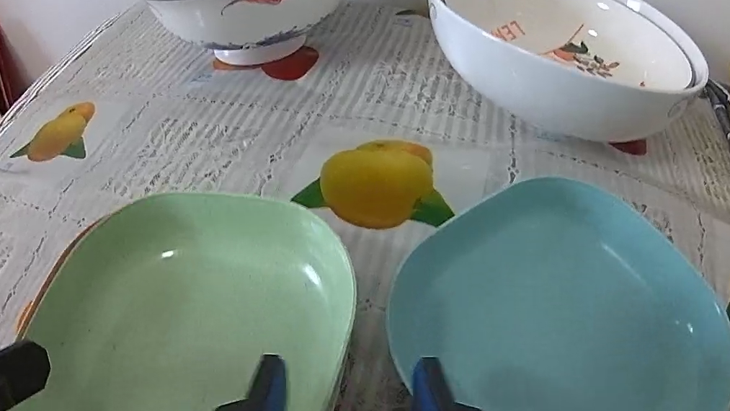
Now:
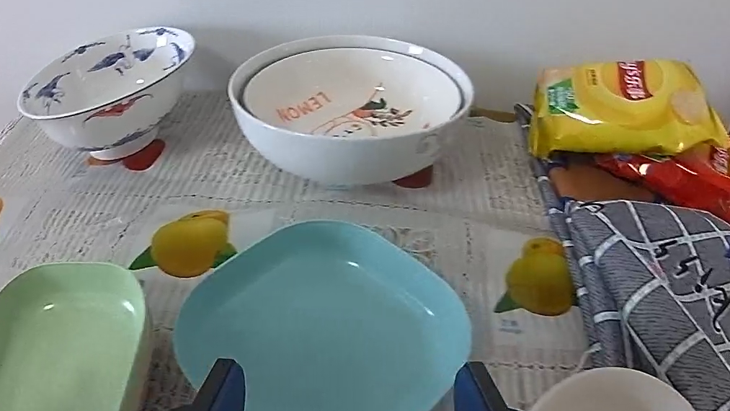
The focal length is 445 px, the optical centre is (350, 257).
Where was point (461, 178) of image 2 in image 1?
[674, 153]
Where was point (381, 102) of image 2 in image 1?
[582, 46]
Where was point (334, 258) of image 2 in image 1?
[580, 232]
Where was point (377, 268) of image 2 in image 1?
[626, 251]
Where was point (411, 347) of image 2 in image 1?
[662, 360]
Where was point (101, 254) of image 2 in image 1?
[241, 182]
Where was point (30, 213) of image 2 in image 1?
[133, 121]
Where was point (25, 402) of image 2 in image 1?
[120, 393]
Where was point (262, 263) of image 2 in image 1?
[494, 226]
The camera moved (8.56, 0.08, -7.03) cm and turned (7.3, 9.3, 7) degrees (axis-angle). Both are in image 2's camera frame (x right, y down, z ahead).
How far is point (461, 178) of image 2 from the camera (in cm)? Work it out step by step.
Match in image 1: (674, 153)
Lens distortion: too large to triangulate
Depth: about 36.2 cm
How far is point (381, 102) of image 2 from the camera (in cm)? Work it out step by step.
Match in image 1: (582, 46)
Lens distortion: too large to triangulate
Depth: about 40.8 cm
